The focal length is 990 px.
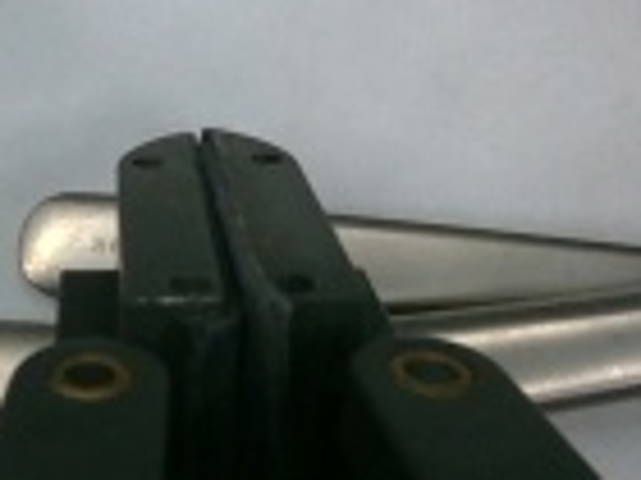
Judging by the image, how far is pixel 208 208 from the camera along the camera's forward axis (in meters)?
0.088

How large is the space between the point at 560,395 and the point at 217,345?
5.2 cm

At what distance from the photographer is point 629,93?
0.424 feet

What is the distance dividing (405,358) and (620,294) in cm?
5.2

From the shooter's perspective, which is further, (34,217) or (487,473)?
(34,217)

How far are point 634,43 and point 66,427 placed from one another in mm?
94

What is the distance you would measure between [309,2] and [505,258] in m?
0.039

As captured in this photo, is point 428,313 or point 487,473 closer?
point 487,473

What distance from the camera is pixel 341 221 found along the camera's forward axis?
4.71 inches

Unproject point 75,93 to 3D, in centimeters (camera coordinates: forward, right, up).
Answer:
(11.8, -3.0, 1.8)

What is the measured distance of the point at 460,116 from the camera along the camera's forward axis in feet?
0.411

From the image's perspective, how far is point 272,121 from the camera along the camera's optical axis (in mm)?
121

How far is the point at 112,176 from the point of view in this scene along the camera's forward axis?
117 mm

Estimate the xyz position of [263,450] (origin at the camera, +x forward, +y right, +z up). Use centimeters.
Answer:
(7.6, -0.5, -1.5)

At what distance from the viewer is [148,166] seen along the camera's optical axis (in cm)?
9.4

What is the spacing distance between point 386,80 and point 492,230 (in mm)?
22

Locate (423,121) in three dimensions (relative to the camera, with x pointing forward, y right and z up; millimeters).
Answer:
(124, 12, 15)

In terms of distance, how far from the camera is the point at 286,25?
0.405 feet

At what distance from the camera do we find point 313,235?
0.274 ft

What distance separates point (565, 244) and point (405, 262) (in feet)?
0.063
